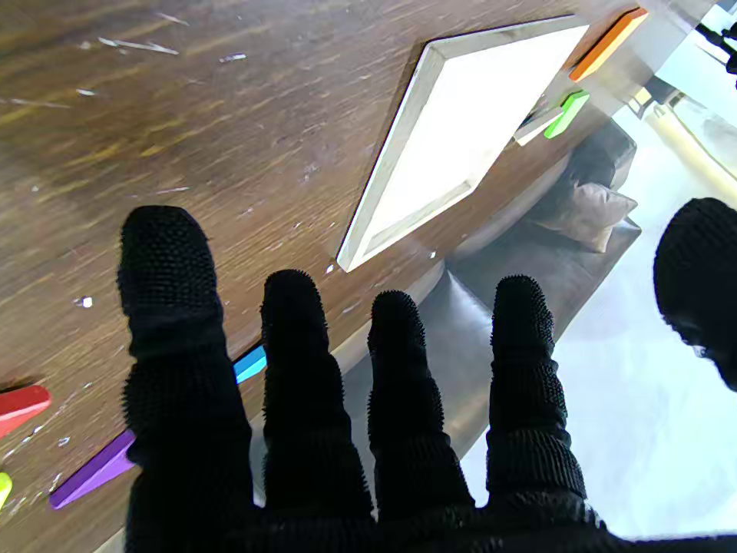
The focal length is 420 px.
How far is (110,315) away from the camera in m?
0.160

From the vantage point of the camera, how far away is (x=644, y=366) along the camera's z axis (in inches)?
25.01

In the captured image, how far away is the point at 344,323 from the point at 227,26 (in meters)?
0.380

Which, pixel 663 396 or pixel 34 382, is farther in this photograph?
pixel 663 396

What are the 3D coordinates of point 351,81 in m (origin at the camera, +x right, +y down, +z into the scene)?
(-0.006, -0.074, 0.158)

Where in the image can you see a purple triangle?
(95,469)

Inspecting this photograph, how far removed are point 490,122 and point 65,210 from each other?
273 millimetres

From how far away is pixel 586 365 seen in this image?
625 mm

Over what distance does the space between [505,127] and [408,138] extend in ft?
0.543

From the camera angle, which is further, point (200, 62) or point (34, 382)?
point (34, 382)

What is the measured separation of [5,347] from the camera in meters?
0.135

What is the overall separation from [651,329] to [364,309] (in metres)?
0.498

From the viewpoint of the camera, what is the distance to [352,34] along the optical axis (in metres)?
0.140

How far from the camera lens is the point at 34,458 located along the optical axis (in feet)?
0.656

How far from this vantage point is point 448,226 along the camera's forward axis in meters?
0.509

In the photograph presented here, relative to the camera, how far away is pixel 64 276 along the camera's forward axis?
130 mm

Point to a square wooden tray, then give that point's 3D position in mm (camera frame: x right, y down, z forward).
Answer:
[391, 164], at (12, -59, 220)

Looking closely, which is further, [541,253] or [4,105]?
[541,253]

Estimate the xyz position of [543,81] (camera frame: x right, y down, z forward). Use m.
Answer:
(0.136, -0.151, 0.316)
